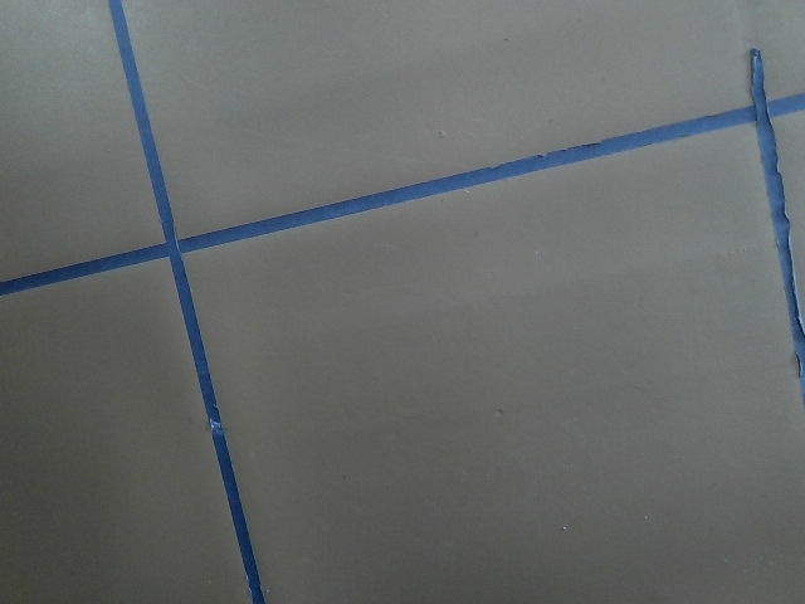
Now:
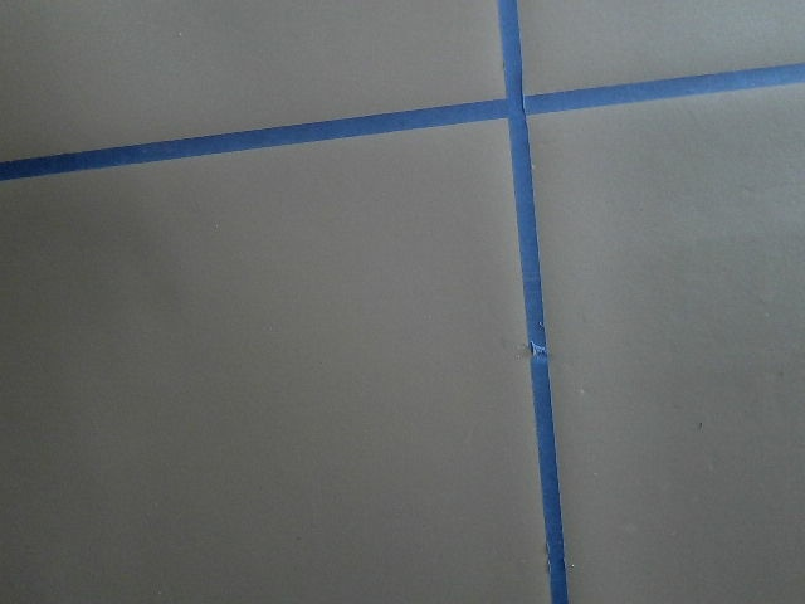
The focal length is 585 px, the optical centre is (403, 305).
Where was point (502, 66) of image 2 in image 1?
[160, 220]
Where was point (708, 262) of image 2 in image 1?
[329, 350]
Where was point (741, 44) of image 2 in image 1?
[326, 185]
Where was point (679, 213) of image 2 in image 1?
[301, 315]
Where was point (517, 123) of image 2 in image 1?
[176, 260]
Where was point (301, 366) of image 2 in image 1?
[56, 448]
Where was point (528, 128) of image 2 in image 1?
[184, 263]
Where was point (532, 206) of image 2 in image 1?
[196, 319]
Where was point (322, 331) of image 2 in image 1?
[66, 421]
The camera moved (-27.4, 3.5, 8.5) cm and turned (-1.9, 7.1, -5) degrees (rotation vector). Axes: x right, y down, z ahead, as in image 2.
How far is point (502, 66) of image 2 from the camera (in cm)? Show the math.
Same point in image 1: (160, 220)
Lens distortion: small
With the camera's turn undone = (160, 220) rotated by (1.9, -7.1, 5) degrees = (78, 169)
Shift in x = 78 − 502 = -424 px
Pixels from centre = 78 − 403 = -325 px
Depth = (focal length × move right − pixels from centre × move ahead) ÷ shift = (585 × (-27.4) − (-325) × 8.5) ÷ (-424) = (-16029 − (-2762.5)) ÷ (-424) = -13266.5 ÷ (-424) = 31.3 cm
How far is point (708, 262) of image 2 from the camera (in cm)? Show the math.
Same point in image 1: (329, 350)
Lens distortion: small
With the camera's turn undone = (329, 350) rotated by (1.9, -7.1, 5) degrees = (251, 321)
Shift in x = 251 − 708 = -457 px
Pixels from centre = 251 − 403 = -152 px
Depth = (focal length × move right − pixels from centre × move ahead) ÷ shift = (585 × (-27.4) − (-152) × 8.5) ÷ (-457) = (-16029 − (-1292)) ÷ (-457) = -14737 ÷ (-457) = 32.2 cm
